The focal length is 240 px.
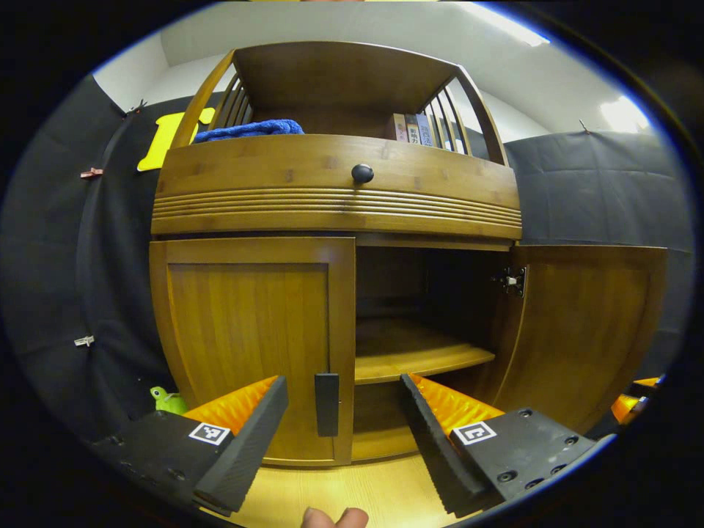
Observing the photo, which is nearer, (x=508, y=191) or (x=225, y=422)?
(x=225, y=422)

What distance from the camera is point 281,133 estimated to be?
29.5cm

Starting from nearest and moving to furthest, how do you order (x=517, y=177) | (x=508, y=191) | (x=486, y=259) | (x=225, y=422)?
(x=225, y=422), (x=508, y=191), (x=486, y=259), (x=517, y=177)

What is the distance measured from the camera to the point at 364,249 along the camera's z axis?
673mm

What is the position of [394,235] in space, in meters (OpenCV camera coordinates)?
(0.054, -0.042, 0.293)

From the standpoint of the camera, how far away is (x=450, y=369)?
0.34 metres

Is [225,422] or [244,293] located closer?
[225,422]

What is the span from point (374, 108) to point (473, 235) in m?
0.66

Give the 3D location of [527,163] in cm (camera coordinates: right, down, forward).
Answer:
(96.8, -62.3, 90.1)

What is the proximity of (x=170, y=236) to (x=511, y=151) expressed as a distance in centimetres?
155.6

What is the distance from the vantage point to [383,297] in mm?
686

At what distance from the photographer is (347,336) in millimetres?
287

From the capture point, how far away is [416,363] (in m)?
0.36

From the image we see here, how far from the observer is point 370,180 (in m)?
0.26

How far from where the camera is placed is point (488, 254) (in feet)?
1.29

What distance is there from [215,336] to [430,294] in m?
0.55

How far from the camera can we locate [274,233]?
0.27 m

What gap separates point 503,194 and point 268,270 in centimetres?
38.1

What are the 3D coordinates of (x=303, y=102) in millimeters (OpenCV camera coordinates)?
(-151, -611, 592)

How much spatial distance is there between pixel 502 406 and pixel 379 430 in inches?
12.61

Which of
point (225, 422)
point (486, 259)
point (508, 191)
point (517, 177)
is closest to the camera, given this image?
point (225, 422)

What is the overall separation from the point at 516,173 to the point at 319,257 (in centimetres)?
133.6

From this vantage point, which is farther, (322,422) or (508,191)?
(508,191)
